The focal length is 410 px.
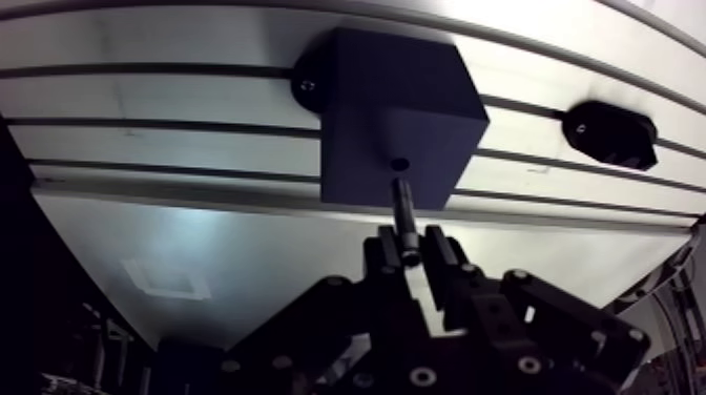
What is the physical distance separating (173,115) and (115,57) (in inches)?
2.39

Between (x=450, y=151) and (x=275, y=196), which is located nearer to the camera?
(x=450, y=151)

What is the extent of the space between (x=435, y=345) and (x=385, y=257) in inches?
2.19

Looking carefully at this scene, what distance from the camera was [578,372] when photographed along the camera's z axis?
8.7 centimetres

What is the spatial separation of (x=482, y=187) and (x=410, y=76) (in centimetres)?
17.1

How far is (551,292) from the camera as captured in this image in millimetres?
118

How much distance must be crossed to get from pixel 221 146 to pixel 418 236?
174mm

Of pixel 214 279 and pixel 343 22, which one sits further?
pixel 214 279

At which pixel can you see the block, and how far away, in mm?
(390, 94), 183 mm

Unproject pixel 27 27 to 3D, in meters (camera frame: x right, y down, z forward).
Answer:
(-0.204, -0.115, 0.188)

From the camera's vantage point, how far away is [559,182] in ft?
1.072

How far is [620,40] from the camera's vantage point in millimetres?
206

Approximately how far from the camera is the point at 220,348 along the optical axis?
0.644 m

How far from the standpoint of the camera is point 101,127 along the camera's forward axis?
26.6 centimetres

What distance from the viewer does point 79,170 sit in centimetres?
30.3

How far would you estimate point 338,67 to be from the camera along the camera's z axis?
0.623 feet

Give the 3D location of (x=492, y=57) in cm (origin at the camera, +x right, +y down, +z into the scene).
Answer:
(9.6, -9.0, 22.8)

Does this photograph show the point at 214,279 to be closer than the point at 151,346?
Yes
